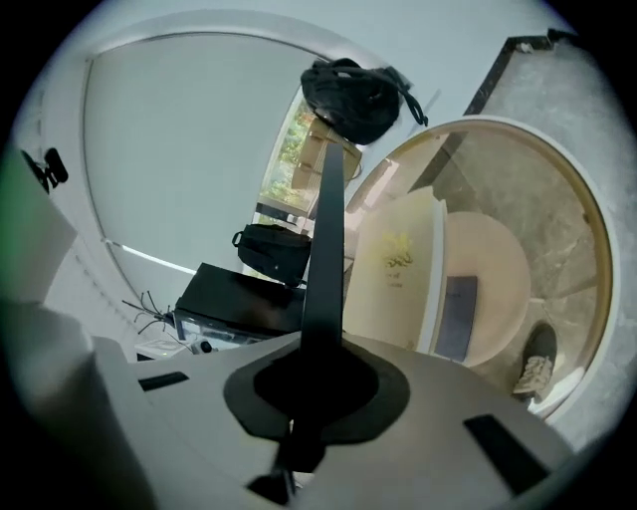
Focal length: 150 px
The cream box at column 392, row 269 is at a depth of 194 millimeters.
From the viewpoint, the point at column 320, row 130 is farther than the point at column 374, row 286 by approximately 334 millimeters.
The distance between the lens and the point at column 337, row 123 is 476 millimeters.
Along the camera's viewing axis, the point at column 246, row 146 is 663 millimeters out.
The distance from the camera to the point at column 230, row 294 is 835 millimeters.
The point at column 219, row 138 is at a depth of 606 millimeters.
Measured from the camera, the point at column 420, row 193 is 177 millimeters away.
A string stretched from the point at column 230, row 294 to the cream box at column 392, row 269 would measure 945 millimeters.
